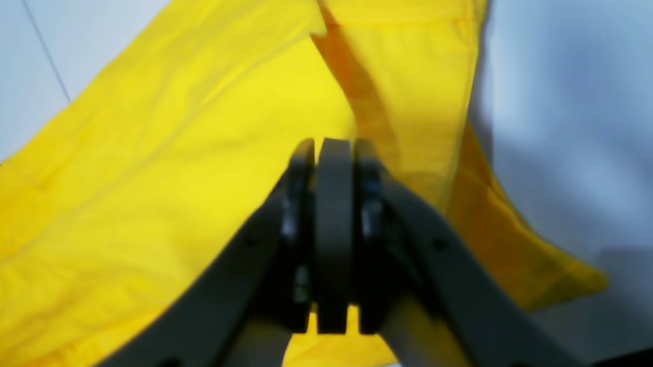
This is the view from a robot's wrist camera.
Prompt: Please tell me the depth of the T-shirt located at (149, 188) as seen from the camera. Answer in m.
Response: 0.246

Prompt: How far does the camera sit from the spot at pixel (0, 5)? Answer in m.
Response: 0.283

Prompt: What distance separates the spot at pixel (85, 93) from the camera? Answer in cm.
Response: 26.2

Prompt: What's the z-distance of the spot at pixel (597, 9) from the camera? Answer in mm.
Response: 178

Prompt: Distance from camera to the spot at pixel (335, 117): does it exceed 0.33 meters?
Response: no

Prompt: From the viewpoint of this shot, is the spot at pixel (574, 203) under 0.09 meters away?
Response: no

